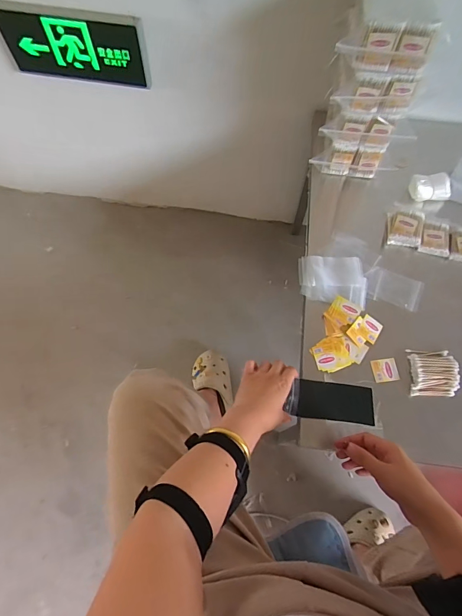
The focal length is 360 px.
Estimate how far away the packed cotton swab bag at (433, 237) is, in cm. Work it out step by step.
Edge pixels: (434, 222), (434, 256)
Real span ~ 6.8 cm
Span in pixels = 256 - 222 = 34 px
Distance = focal length * real span / span in pixels = 360 * 6.8 / 34 = 72.0 cm
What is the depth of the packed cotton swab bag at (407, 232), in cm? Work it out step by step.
Edge pixels: (385, 230), (422, 230)
Real span ~ 7.4 cm
Span in pixels = 422 - 385 = 37 px
Distance = focal length * real span / span in pixels = 360 * 7.4 / 37 = 72.0 cm
